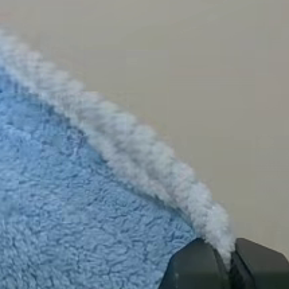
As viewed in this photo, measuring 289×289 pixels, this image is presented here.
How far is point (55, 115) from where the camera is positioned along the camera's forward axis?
116mm

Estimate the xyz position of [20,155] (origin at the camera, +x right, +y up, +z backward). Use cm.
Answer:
(-2.6, -0.2, -11.5)

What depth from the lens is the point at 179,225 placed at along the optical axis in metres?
0.10

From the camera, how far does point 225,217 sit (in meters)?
0.09

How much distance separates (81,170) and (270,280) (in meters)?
0.05

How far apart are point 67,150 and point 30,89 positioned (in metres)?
0.02

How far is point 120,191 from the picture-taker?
105 mm

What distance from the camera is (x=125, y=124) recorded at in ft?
0.36

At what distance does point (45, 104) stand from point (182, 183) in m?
0.04

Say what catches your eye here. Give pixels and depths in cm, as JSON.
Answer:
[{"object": "hem", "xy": [131, 153], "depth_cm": 10.7}]

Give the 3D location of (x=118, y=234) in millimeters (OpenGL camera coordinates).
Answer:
(-5, -17, -102)

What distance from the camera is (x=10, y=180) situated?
0.368 feet

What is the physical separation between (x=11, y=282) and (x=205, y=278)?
0.151ft

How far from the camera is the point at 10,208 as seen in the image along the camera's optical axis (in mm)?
109

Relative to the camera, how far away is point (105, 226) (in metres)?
0.10
